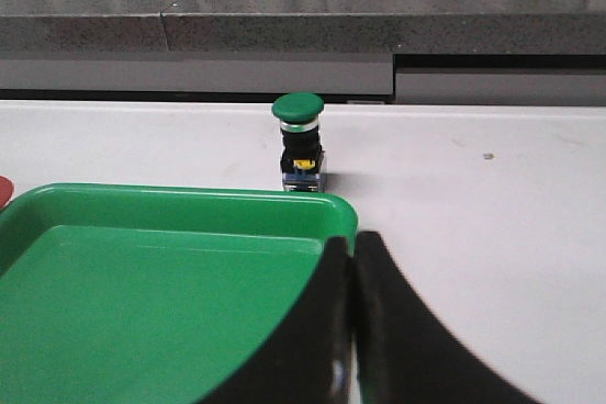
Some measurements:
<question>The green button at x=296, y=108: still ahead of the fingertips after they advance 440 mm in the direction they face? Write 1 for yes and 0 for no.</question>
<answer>0</answer>
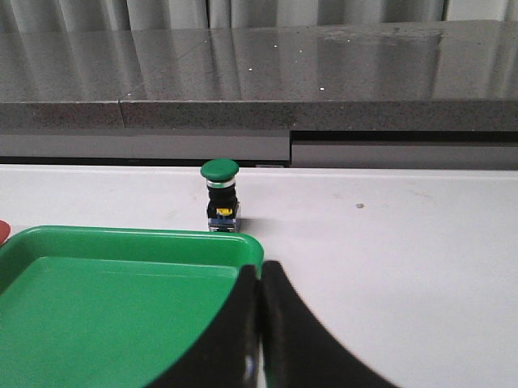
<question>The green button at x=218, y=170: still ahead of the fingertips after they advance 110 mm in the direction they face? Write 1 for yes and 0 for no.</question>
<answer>1</answer>
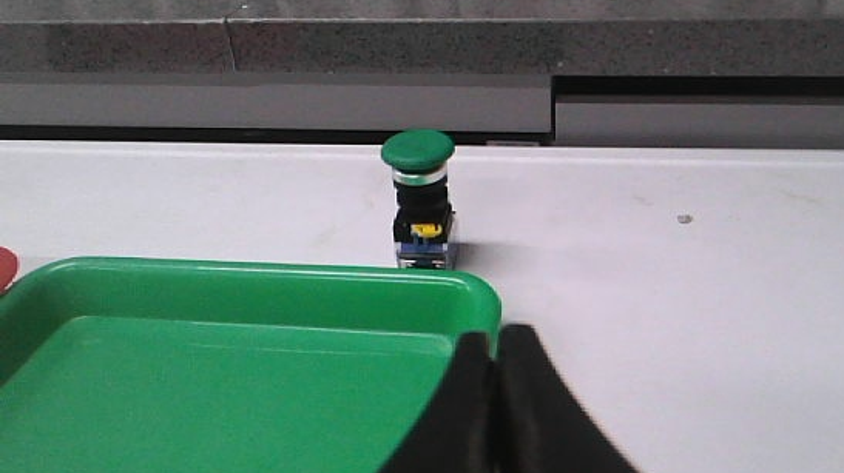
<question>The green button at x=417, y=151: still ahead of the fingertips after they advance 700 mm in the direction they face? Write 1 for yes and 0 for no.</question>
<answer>0</answer>
